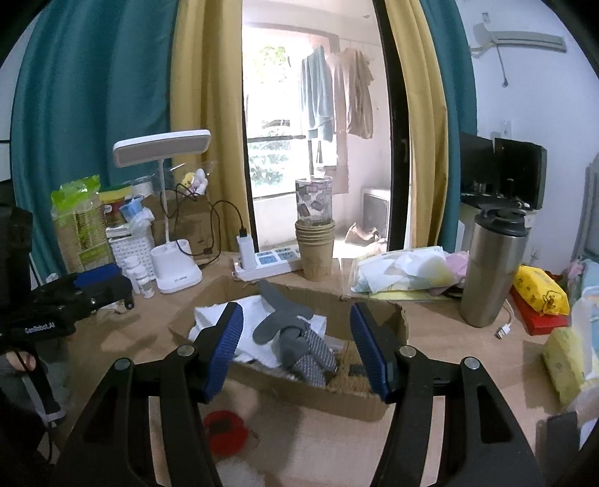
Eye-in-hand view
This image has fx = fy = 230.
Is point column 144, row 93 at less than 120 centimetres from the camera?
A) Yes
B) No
A

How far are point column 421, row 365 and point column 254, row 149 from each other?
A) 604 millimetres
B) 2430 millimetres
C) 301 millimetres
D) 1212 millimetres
B

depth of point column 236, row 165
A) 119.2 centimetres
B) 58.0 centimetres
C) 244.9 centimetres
B

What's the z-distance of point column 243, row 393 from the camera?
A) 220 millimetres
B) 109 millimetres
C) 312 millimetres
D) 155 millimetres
A

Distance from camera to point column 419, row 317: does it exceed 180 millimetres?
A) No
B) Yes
B

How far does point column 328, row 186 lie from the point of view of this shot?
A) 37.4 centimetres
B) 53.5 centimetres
A

